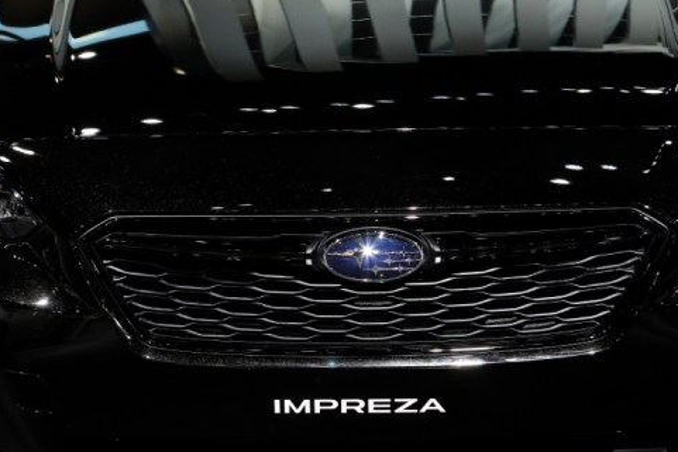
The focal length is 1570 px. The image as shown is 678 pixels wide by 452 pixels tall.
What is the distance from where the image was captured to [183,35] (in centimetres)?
224

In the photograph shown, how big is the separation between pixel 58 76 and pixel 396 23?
0.48m

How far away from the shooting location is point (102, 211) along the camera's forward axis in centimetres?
193

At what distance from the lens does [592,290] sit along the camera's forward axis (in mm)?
1938

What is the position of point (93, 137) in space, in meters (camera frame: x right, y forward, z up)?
(-0.31, 1.98, 0.11)

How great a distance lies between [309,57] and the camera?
7.00 feet

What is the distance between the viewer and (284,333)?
1946 mm

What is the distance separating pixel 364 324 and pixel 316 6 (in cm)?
59

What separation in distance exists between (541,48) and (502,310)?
42 centimetres

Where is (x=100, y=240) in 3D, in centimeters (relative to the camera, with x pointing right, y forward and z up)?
(-29, 193, -2)

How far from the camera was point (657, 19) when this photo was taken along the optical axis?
7.50 ft

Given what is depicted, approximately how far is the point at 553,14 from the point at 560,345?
571mm

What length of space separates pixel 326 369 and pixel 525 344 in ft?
0.82

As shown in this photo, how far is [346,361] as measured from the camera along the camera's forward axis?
1.93 metres

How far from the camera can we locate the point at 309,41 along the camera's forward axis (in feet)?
7.18

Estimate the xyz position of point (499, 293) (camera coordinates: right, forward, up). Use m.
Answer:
(0.20, 1.93, -0.08)

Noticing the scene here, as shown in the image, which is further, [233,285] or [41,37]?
[41,37]

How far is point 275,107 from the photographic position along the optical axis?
2.00m

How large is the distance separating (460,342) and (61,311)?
1.63ft
